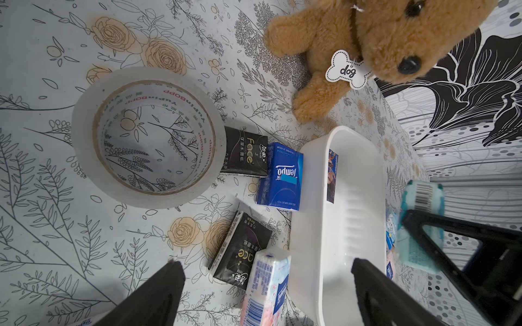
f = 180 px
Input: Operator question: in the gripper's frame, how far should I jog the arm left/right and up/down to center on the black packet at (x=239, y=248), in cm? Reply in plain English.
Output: To center the black packet at (x=239, y=248) on the tool axis, the gripper moves 2.5 centimetres left and 6.9 centimetres down.
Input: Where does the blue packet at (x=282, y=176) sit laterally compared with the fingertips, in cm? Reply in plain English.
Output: For the fingers to line up with the blue packet at (x=282, y=176), the hand should shift 2.2 centimetres right.
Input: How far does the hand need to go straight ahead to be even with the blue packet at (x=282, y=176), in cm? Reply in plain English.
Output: In the gripper's forward direction, the gap from the tips to the blue packet at (x=282, y=176) measures 13.1 centimetres.
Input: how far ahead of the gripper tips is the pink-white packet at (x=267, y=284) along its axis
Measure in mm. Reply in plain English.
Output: The forward offset of the pink-white packet at (x=267, y=284) from the gripper's fingertips along the gripper's pointing direction is 46 millimetres.
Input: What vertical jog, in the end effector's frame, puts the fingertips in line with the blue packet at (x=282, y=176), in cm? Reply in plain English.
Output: The TCP, moving up or down in gripper coordinates to center on the blue packet at (x=282, y=176), needs to go 2.6 centimetres down.
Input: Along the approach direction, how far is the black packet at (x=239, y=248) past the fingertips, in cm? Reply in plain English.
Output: Along where the gripper points, the separation between its tips and the black packet at (x=239, y=248) is 6.9 centimetres.
